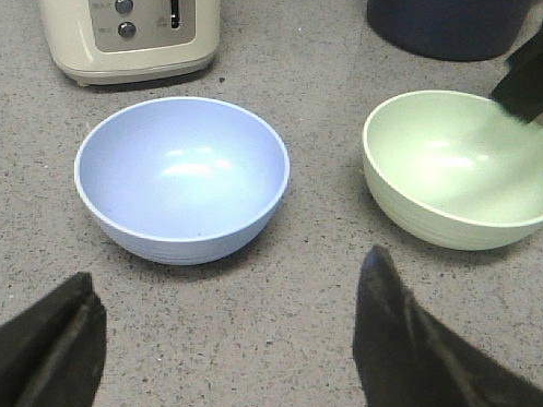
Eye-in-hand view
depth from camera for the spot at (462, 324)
Approximately 33.4 cm.
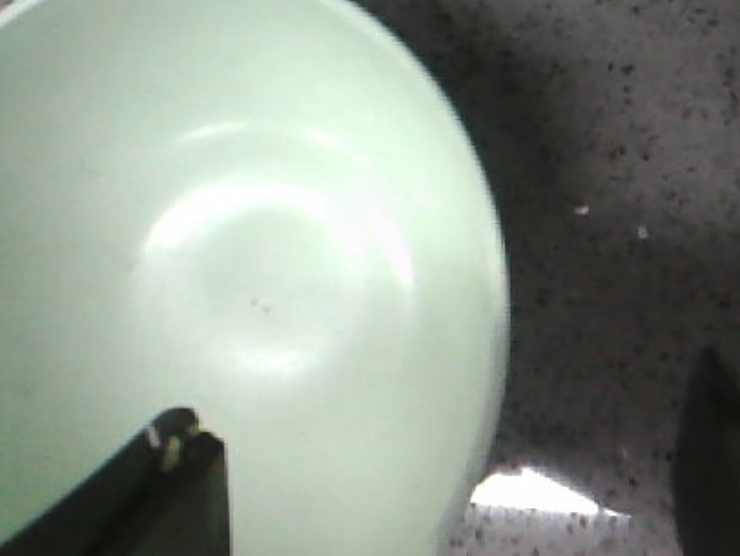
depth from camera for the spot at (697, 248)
Approximately 19.4 cm.
